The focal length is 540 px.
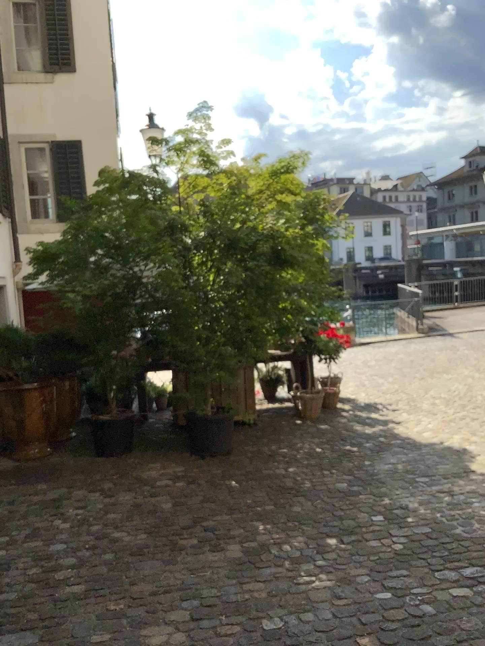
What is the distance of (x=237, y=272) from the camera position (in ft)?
15.6

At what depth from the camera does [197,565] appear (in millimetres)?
2979

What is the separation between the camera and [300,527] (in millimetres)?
3420

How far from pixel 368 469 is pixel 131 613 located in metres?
2.49

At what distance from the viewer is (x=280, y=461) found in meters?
4.80

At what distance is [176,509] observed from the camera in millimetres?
3797

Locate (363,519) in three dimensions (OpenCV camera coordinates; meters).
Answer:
(0.77, 1.28, 3.49)

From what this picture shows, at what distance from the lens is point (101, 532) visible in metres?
3.47

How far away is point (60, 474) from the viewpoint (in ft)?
15.7

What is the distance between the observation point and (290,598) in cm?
261

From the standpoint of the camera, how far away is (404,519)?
11.3 ft

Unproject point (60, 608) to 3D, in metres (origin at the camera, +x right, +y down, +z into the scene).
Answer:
(-0.88, 1.38, 2.60)

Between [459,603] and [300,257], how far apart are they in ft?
10.3

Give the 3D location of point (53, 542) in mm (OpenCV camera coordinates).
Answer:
(-1175, 1368, 3344)
